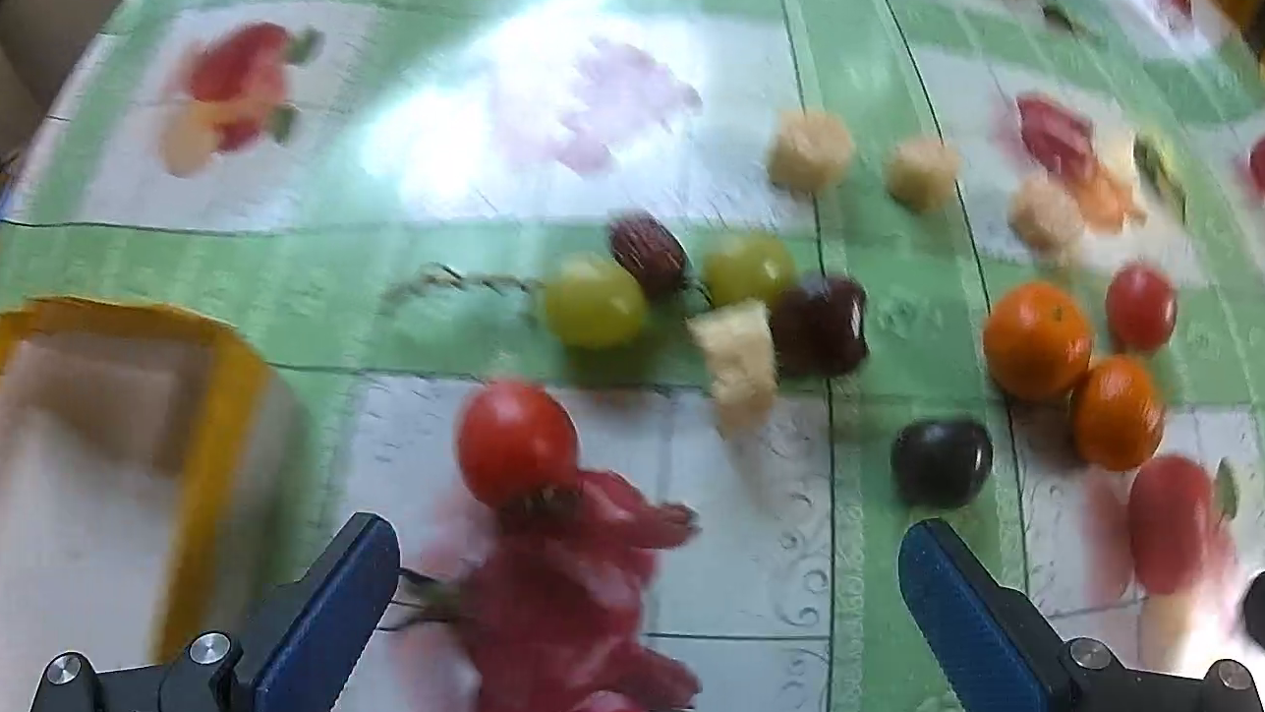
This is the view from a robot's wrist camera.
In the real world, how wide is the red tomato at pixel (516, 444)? roughly 1.2 in
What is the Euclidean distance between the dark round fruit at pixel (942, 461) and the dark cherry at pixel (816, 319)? roughly 2.0 in
